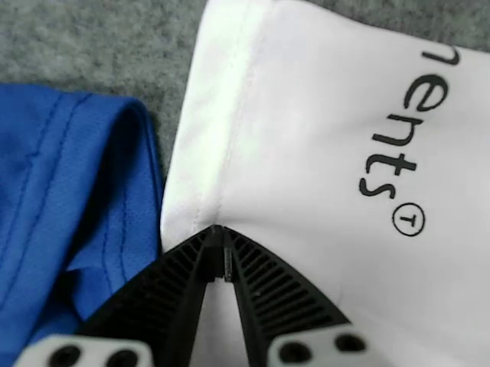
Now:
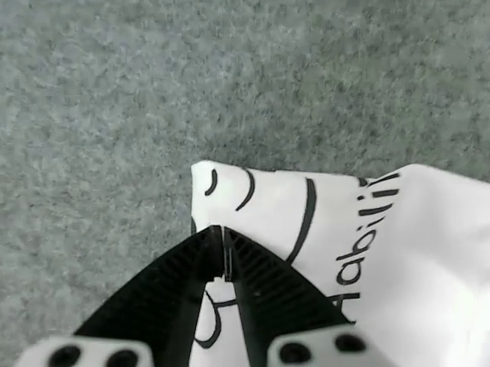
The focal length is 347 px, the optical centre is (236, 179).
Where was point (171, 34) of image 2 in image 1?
out of view
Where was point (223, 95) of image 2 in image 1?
out of view
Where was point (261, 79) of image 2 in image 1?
out of view
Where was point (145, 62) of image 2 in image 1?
out of view
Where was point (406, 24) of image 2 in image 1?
out of view
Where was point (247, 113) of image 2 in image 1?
out of view
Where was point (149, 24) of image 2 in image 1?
out of view
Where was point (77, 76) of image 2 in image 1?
out of view
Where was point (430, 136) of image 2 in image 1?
out of view
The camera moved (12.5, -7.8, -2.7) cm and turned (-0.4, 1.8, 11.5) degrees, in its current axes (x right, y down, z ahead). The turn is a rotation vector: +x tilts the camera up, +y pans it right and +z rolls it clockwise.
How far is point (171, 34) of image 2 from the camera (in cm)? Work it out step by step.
In image 1: out of view, so can't triangulate
Depth by eye ≈ 14.0 cm
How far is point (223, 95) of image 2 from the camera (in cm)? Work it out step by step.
In image 1: out of view, so can't triangulate
Depth by eye ≈ 14.6 cm
